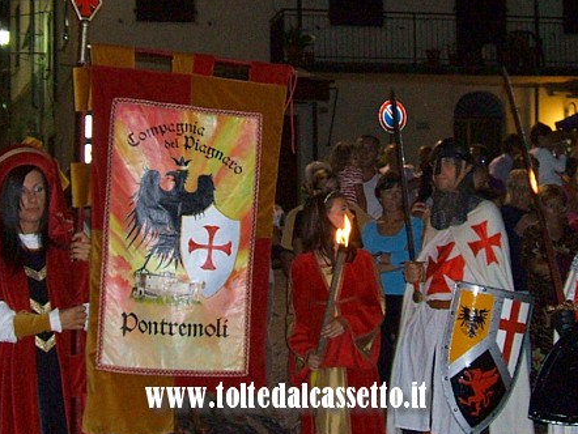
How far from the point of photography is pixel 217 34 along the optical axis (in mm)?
21318

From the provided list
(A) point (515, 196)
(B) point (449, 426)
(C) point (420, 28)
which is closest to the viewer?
(B) point (449, 426)

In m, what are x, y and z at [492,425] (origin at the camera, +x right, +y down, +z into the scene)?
(1.17, 1.20, 6.17)

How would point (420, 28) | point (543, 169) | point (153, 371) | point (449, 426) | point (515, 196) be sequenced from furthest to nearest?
point (420, 28), point (543, 169), point (515, 196), point (449, 426), point (153, 371)

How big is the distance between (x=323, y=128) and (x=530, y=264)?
44.1ft

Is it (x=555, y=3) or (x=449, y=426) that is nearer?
(x=449, y=426)

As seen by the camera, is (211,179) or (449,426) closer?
(211,179)

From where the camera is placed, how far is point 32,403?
4.54 meters

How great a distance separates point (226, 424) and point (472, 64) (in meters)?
14.0

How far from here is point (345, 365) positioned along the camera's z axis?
5.84 metres

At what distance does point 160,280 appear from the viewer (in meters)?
4.44

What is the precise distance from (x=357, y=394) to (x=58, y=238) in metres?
1.97

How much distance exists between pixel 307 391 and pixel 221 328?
151 cm

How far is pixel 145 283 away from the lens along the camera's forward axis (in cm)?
442

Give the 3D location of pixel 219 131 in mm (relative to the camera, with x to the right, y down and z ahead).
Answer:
(-290, -355, 4547)

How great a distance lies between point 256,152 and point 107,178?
0.64 meters

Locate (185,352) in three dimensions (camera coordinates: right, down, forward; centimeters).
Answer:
(-43, 55, 445)

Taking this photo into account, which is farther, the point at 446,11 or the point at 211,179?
the point at 446,11

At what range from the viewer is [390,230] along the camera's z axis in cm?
775

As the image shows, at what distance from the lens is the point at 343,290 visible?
5.93 metres

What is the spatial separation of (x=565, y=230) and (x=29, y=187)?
15.7 feet

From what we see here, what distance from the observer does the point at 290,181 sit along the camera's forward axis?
20616 mm

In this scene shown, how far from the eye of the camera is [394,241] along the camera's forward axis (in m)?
7.72
